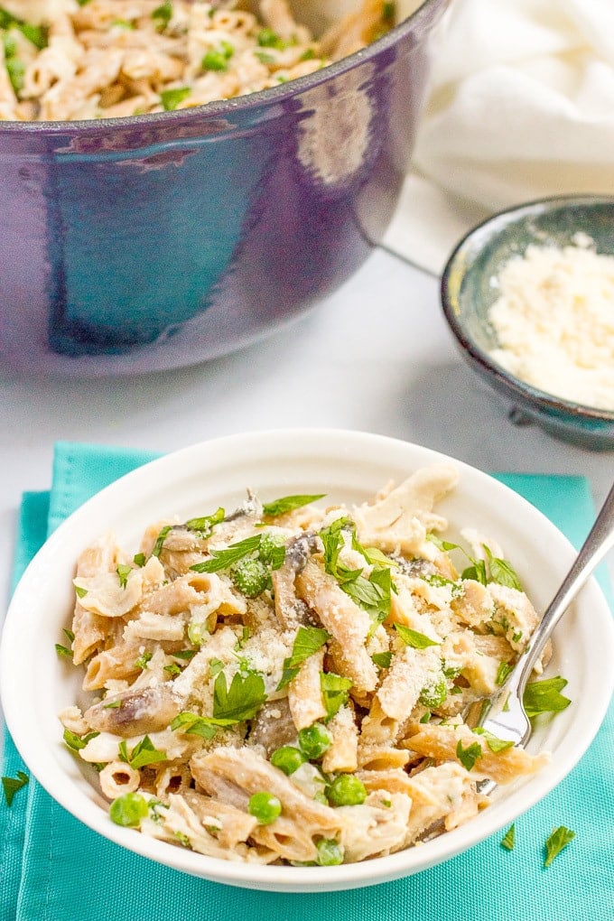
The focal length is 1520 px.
Q1. Need depth of the sliced mushroom seen at x=135, y=711 from the camera. (Unit: inches) Return JSON.
A1. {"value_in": 15.5}

Q2. How far does the point at x=284, y=515 sit from the sliced mushroom seen at x=135, y=711? (Unit: inches) Return JSON.
A2. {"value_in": 3.5}

Q3. The point at x=284, y=515 is less than 31 inches from camera, true? Return JSON.
A3. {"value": true}

Q4. If I drew a straight line from the point at x=561, y=635 to the point at x=66, y=703, how long would it be? (Unit: inches) Return JSON.
A4. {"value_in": 5.5}

Q5. What distance separates the point at x=117, y=583 from the camera? (Unit: inches) Return JSON.
A5. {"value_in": 16.6}

Q6. What depth does the camera see the point at x=561, y=635 at? (Unit: inches) Return JSON.
A6. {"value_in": 16.7}

